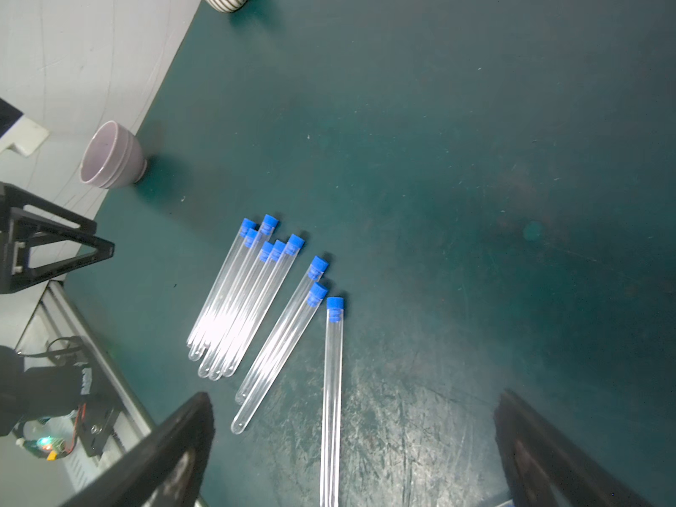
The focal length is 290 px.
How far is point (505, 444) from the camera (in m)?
0.092
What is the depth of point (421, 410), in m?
0.218
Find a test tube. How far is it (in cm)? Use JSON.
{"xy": [308, 307], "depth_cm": 28.6}
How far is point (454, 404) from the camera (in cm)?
20.9
